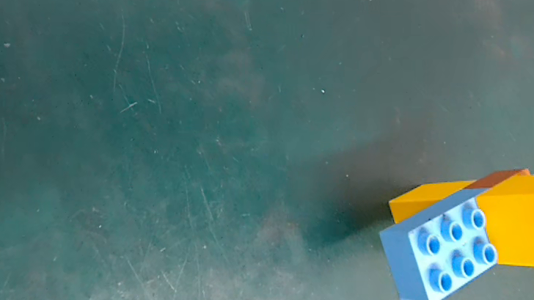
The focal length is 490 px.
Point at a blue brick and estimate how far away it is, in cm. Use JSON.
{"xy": [438, 247], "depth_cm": 21.6}
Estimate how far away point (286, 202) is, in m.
0.26
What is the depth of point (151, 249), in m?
0.22
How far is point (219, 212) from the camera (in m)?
0.24
